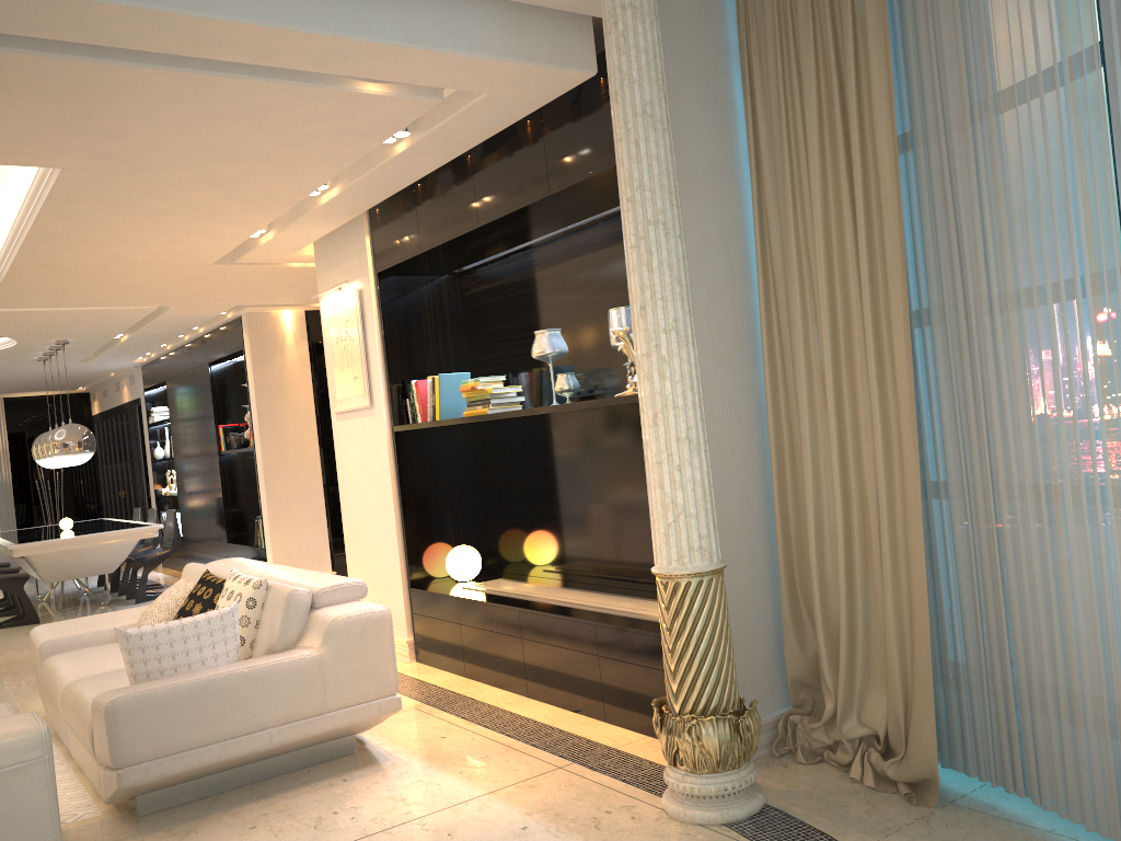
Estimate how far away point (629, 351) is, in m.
4.028
